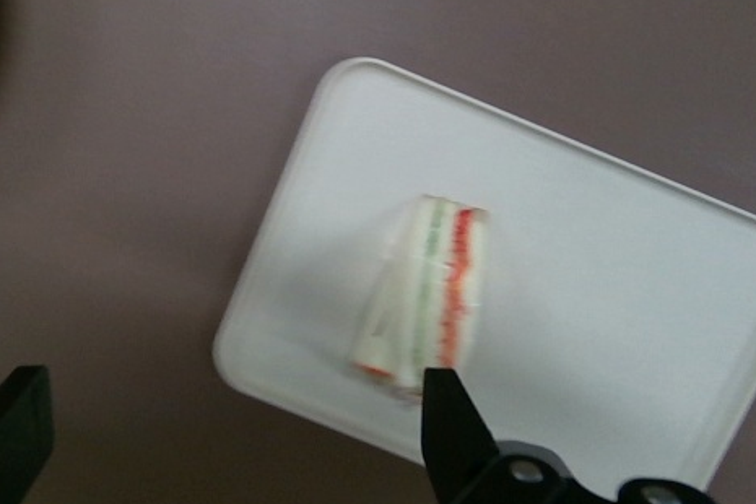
[request] I need the sandwich at the tray seen at x=610, y=262. Do I move it left or right in the picture?
[reply] Right
[request] Is the sandwich too wide for gripper fingers that max out at 10 cm? (yes/no)
[reply] No
